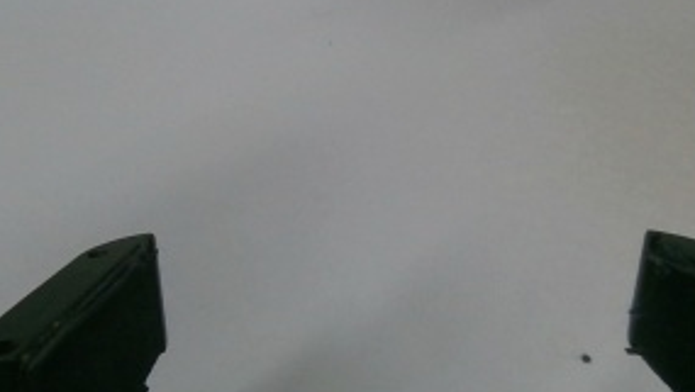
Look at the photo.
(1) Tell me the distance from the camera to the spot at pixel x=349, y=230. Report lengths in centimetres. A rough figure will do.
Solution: about 17 centimetres
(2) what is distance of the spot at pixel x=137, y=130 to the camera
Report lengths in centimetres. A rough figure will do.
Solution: about 19 centimetres
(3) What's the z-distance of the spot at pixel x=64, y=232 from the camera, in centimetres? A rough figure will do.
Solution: about 16 centimetres
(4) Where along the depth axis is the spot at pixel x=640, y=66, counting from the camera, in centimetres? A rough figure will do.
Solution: about 24 centimetres
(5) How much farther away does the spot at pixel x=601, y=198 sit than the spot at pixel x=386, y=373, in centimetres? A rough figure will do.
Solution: about 5 centimetres
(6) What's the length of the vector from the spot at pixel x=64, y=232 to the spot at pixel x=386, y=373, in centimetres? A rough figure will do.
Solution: about 11 centimetres
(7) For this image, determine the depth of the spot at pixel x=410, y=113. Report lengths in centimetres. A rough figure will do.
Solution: about 21 centimetres
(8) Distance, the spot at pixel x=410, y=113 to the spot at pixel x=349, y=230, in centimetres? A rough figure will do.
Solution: about 6 centimetres
